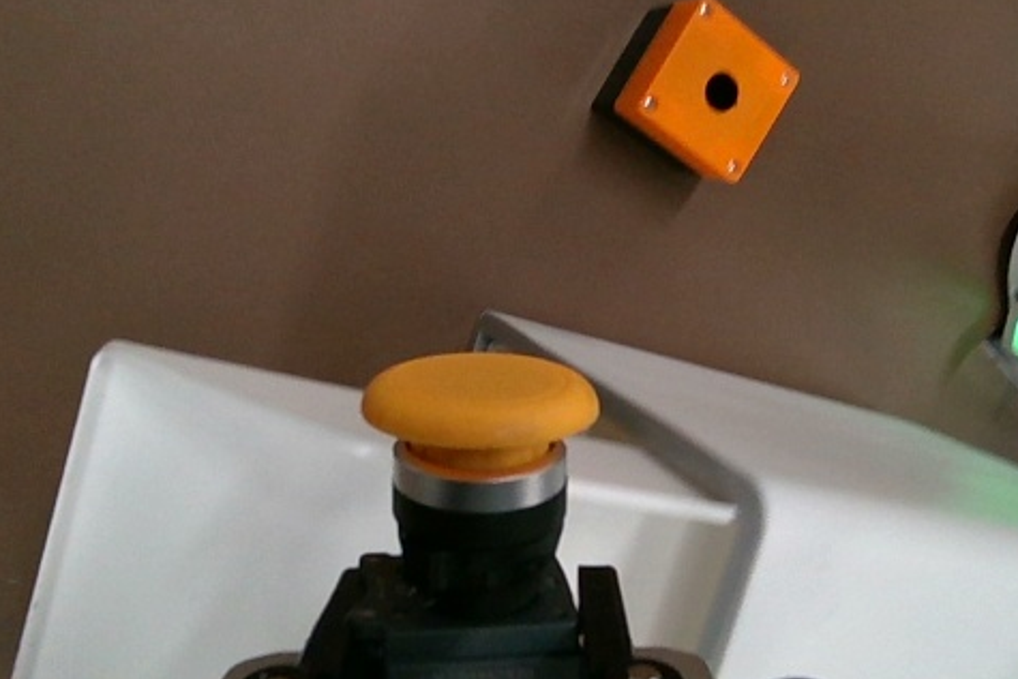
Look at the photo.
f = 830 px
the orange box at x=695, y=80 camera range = 45 centimeters
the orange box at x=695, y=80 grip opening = 9 centimeters
